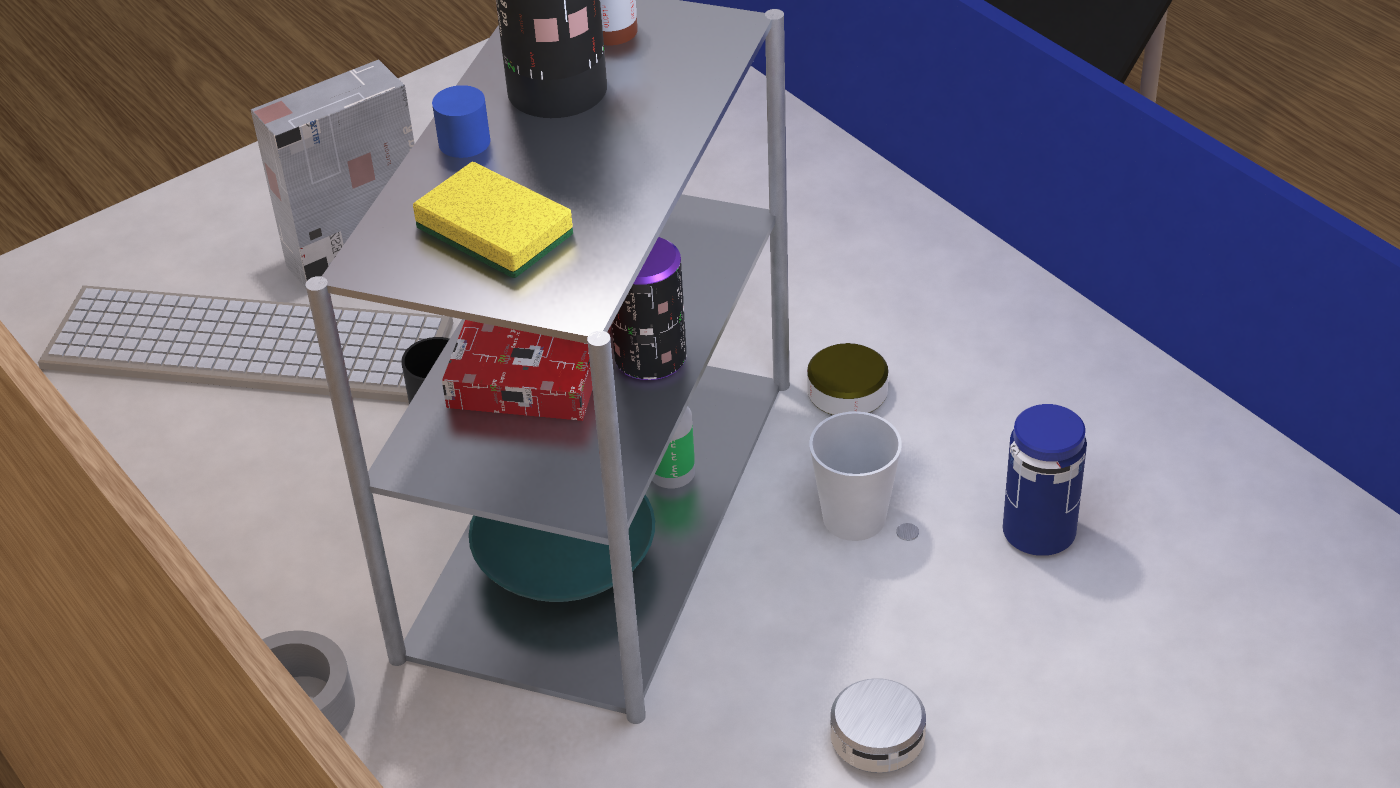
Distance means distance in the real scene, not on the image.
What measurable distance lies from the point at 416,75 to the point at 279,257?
37.9cm

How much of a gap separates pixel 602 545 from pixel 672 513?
8.1 centimetres

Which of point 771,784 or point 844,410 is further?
point 844,410

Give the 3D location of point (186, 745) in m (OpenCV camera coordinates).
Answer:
(-0.378, 0.259, 1.549)

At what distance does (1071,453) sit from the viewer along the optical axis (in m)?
1.956

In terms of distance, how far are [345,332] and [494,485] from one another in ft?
1.813

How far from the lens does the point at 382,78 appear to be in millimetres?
2300

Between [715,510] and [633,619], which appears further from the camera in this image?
[715,510]

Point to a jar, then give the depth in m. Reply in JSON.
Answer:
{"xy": [1044, 479], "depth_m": 1.970}

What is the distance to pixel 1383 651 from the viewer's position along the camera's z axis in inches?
76.61

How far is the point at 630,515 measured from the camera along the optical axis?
1.785 meters

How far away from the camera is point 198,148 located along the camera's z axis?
382.7 centimetres

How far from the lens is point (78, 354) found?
229.7 cm

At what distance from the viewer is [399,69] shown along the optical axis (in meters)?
3.985

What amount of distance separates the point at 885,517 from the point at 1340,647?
17.47 inches

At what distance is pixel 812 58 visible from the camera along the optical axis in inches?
100.43

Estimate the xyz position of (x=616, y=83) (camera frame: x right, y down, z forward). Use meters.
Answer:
(-0.073, -0.273, 1.852)
